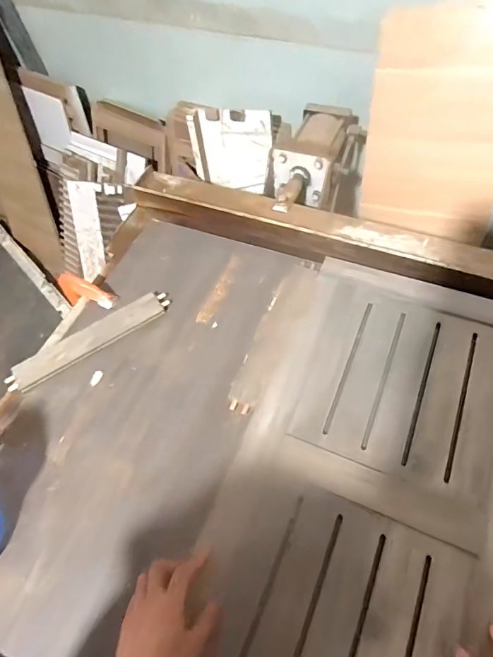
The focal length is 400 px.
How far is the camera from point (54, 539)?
58.2 cm

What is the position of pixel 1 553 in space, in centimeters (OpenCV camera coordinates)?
(-34.9, 32.0, 57.4)

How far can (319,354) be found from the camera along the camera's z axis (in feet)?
2.259

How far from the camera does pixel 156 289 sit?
31.58 inches

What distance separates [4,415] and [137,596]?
392 mm

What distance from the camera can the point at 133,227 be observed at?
91.6 centimetres

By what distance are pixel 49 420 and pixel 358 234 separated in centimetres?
66.9

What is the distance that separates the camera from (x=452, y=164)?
37.84 inches

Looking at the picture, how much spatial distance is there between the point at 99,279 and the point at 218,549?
0.574 metres

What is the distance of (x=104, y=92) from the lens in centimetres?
171.5

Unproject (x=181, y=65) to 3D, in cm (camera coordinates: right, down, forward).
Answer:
(-27.1, -109.2, 167.5)

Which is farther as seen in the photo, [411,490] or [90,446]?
[90,446]

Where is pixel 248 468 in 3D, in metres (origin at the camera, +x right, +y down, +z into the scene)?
(0.004, 0.206, 0.595)

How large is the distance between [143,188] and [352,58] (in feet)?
3.541

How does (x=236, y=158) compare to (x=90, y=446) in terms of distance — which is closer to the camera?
(x=90, y=446)

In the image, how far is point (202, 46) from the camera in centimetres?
162.6

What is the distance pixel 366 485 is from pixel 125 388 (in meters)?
0.415

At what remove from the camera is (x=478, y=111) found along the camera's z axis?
0.886 m

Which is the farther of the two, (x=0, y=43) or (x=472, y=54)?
(x=0, y=43)

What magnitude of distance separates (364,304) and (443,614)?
1.496 feet

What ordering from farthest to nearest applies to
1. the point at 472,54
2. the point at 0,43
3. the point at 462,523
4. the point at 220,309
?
1. the point at 0,43
2. the point at 472,54
3. the point at 220,309
4. the point at 462,523

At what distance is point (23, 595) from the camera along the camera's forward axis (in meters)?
0.548

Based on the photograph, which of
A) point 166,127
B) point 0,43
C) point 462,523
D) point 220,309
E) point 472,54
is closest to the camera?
point 462,523
